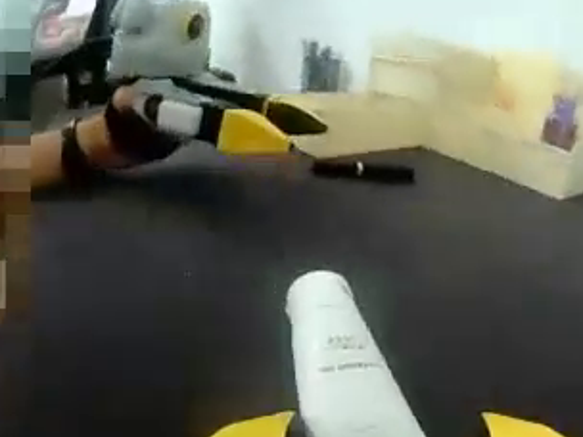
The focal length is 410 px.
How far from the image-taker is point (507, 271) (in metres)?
0.219

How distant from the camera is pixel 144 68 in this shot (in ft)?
0.923

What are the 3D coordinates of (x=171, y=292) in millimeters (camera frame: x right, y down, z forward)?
(-62, 36, 199)

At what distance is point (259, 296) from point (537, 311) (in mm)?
144

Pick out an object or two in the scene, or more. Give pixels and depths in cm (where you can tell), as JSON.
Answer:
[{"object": "wooden organiser", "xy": [503, 127]}, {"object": "white cosmetic tube", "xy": [353, 418], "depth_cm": 10.6}]

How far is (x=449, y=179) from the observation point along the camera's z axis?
394mm

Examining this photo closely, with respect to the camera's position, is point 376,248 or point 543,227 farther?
point 543,227

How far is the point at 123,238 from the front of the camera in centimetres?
25.2

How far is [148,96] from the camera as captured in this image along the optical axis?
0.267 metres

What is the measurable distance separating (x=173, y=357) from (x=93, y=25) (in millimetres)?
840

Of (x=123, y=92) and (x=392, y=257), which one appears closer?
(x=392, y=257)

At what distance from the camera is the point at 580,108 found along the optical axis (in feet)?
1.381

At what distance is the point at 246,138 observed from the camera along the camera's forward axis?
0.851 feet

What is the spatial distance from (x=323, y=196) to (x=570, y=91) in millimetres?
394

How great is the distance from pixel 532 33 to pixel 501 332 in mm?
578

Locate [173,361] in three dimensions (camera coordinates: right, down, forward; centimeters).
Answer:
(-5.0, 5.6, 15.3)

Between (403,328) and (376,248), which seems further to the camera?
(376,248)

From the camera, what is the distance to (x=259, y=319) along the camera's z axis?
182 millimetres
